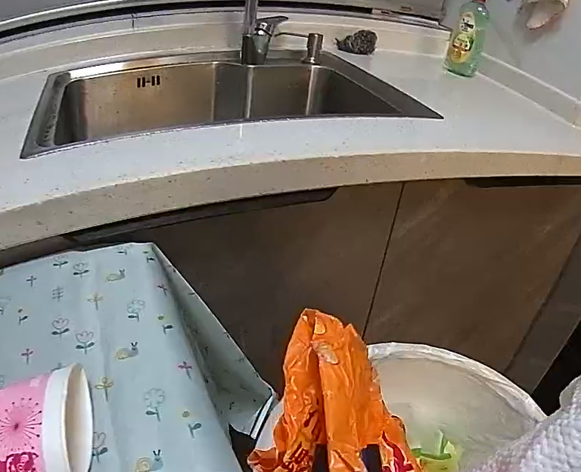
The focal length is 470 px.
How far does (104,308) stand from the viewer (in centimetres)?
37.2

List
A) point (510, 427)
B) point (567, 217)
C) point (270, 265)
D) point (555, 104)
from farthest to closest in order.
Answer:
point (555, 104) > point (567, 217) > point (270, 265) > point (510, 427)

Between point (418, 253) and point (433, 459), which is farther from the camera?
point (418, 253)

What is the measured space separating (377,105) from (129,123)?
0.460 metres

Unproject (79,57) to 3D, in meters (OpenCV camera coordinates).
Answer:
(-0.420, -0.372, 0.815)

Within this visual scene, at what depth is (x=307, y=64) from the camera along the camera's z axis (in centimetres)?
89.6

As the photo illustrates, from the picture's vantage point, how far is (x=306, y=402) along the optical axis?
122mm

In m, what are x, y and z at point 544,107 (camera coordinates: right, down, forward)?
(0.528, -0.305, 0.878)

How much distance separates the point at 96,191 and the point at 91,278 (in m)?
0.080

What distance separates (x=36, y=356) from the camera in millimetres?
322

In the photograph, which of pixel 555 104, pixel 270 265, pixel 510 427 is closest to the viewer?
pixel 510 427

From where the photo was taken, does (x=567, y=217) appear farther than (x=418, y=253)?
Yes

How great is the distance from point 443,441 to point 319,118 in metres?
0.410

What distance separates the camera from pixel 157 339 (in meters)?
0.347

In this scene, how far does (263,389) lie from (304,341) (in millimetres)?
491

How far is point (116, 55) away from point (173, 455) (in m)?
0.821

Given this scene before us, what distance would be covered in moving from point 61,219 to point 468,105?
0.668 metres

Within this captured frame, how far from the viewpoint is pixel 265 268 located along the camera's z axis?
1.873 ft

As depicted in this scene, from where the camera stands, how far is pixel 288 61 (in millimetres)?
900

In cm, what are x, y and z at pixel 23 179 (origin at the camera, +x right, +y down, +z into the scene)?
(-27.4, -7.1, 42.3)

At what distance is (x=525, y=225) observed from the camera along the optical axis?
0.740 metres

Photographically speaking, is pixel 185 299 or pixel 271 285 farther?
pixel 271 285

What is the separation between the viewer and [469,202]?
64.6cm
